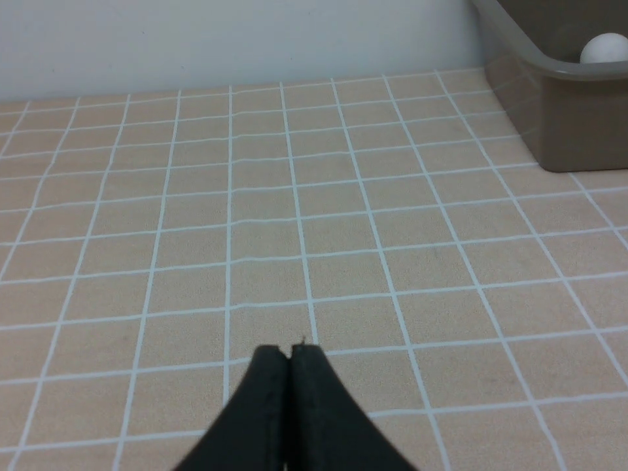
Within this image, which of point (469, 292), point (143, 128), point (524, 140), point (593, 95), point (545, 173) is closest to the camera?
point (469, 292)

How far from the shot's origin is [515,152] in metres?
0.442

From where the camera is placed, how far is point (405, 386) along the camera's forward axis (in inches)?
11.14

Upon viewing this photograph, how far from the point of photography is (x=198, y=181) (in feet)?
1.399

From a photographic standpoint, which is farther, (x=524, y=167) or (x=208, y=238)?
(x=524, y=167)

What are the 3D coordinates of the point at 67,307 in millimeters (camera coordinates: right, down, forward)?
(-141, 41, 329)

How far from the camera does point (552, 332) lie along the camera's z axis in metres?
0.307

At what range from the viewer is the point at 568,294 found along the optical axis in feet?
1.077

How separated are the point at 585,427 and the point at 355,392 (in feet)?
0.328

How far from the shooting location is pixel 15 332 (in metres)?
0.315

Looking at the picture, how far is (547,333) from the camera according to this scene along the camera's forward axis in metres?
0.307

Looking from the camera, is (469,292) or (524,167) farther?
(524,167)

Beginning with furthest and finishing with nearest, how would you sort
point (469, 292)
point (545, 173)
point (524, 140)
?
1. point (524, 140)
2. point (545, 173)
3. point (469, 292)

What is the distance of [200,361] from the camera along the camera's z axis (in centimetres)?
29.7

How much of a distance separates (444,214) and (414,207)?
0.064 feet

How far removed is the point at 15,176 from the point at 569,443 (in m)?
0.403

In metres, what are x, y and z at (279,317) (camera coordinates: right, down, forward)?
(-0.019, 0.045, 0.319)

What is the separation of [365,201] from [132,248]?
15.6cm

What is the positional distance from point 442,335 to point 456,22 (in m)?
0.344

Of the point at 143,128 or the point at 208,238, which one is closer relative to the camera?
the point at 208,238

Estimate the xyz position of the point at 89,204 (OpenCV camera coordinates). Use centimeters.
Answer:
(-15.7, -2.2, 40.7)

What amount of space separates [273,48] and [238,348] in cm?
33.3

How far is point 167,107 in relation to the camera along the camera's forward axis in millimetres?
520
